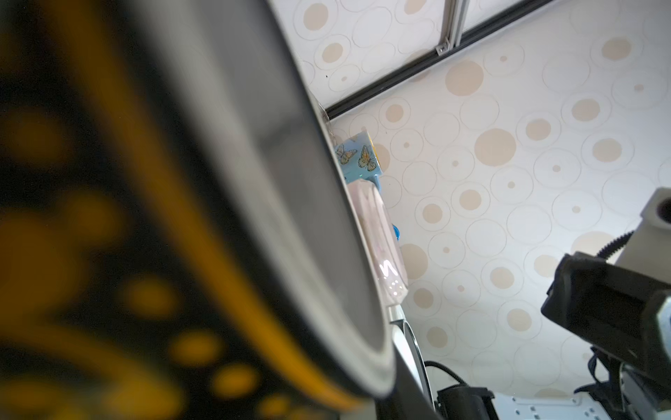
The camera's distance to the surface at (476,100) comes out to 71.7 cm.
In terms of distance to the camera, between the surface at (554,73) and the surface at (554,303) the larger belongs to the surface at (554,73).
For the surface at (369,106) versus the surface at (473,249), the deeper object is the surface at (369,106).
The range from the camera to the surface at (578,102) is 63.6 cm.
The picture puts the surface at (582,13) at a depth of 64.7 cm.
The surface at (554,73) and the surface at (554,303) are 76.4 cm apart.
